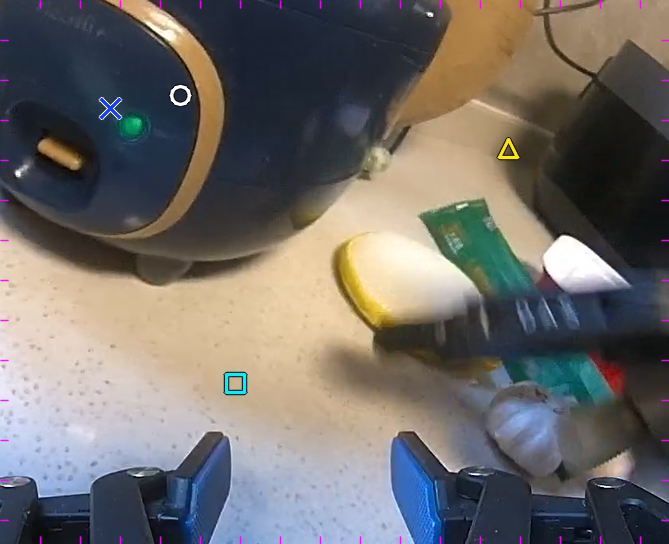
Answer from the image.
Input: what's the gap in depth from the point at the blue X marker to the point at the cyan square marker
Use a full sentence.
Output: Along the viewing axis, the point at the cyan square marker lies beyond the point at the blue X marker by 2.7 in.
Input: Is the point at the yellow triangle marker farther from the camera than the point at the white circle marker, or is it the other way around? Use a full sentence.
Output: Depth comparison of the point at the yellow triangle marker and the point at the white circle marker: the farther is the point at the yellow triangle marker.
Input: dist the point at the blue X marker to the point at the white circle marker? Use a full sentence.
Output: The real-world distance between the point at the blue X marker and the point at the white circle marker is approximately 1.0 in.
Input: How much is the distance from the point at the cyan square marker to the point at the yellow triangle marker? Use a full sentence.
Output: A straight line from the point at the cyan square marker to the point at the yellow triangle marker would be 23.5 in long.
